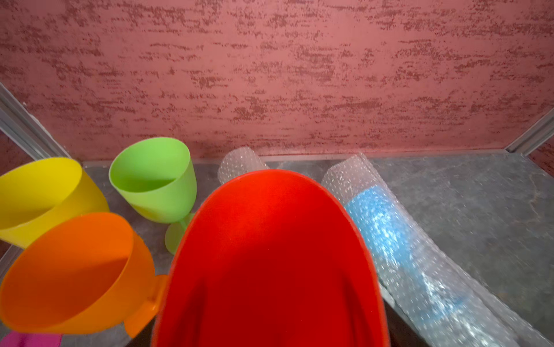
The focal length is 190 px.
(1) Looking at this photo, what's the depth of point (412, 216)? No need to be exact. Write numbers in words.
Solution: Fifteen inches.
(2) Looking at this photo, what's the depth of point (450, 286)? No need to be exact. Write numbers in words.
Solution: Nine inches.
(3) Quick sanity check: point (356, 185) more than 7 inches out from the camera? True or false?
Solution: True.
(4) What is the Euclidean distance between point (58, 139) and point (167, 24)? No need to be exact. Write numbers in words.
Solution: Fourteen inches.
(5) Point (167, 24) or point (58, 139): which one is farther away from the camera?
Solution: Point (58, 139).
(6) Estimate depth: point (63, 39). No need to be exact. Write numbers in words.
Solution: Eleven inches.
